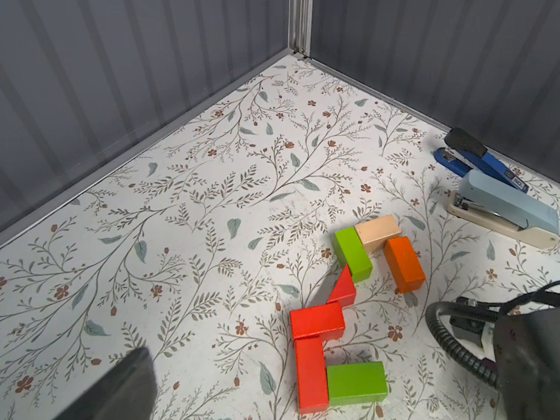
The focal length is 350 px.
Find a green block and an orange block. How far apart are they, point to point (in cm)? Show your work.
Green block: pixel (355, 381), depth: about 36.0 cm
Orange block: pixel (405, 265), depth: about 45.2 cm
Offset in the image plane: about 11.1 cm
Depth offset = 45.2 - 36.0 = 9.2 cm
Total distance = sqrt(offset in the image plane^2 + depth offset^2) = sqrt(11.1^2 + 9.2^2) = 14.4 cm
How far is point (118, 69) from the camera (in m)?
0.517
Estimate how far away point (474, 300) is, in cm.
41.8
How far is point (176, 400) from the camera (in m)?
0.360
